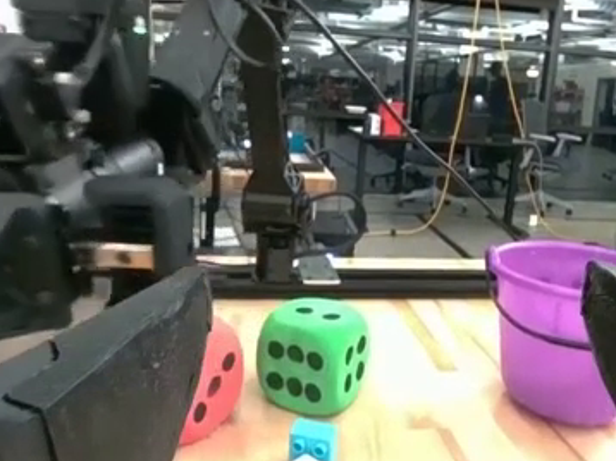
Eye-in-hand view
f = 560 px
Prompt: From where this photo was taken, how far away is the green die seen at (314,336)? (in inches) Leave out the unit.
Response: 18.3

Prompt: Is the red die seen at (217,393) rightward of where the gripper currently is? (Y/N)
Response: N.

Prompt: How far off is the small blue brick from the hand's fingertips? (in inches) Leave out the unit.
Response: 12.8

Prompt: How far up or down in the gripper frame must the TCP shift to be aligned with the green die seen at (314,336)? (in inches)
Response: down: 8.4

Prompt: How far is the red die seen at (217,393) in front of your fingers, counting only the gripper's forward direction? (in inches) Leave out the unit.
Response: 10.3

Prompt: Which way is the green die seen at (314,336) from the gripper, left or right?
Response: left

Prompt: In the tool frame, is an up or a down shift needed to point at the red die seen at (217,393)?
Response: down

